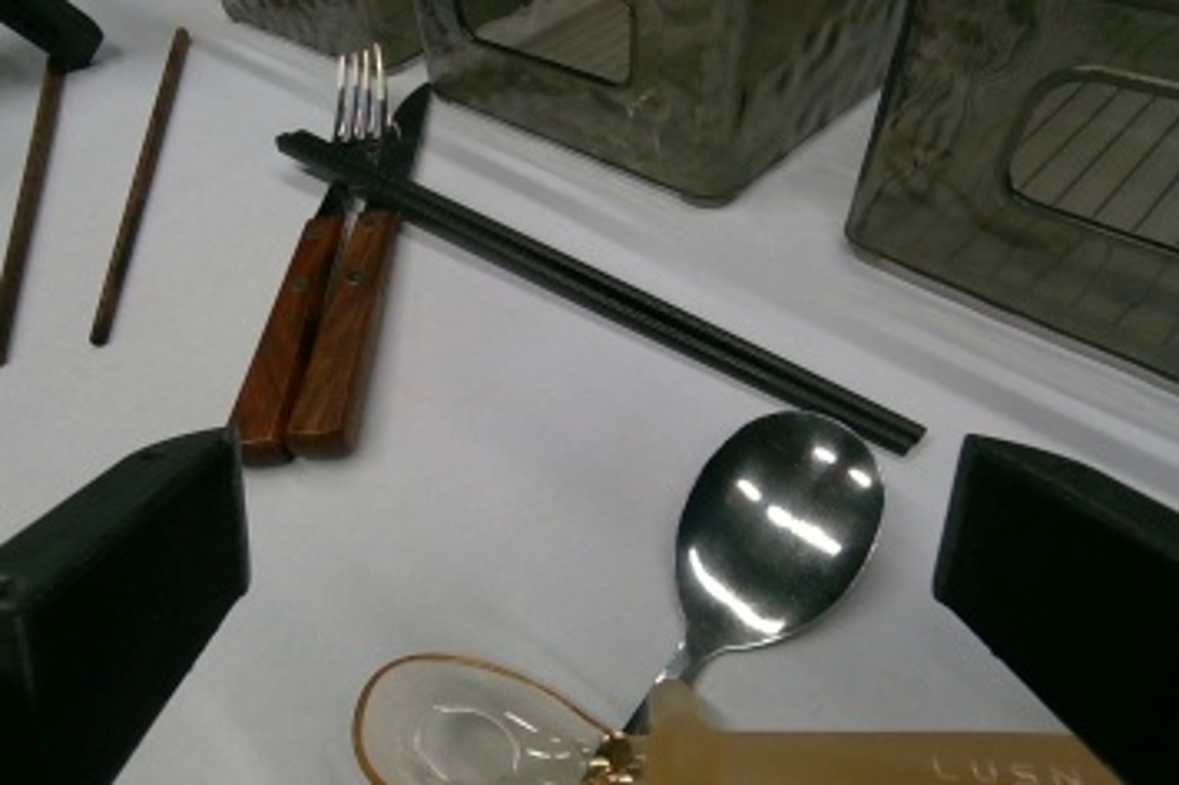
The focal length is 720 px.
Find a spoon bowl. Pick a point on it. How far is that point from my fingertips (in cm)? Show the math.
Where the fingertips would meet: pixel (573, 439), depth ≈ 11.2 cm
Spoon bowl: pixel (776, 528), depth ≈ 14.2 cm
Forward = object depth - fingertip depth = 14.2 - 11.2 = 3.0 cm
Right of the fingertips ≈ 4.3 cm
Down from the fingertips ≈ 1.9 cm
Straight-line distance = √(forward² + right² + down²) = √(3.0² + 4.3² + 1.9²) = 5.6 cm
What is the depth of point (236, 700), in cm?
14.4
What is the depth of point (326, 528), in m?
0.169
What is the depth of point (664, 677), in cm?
13.6
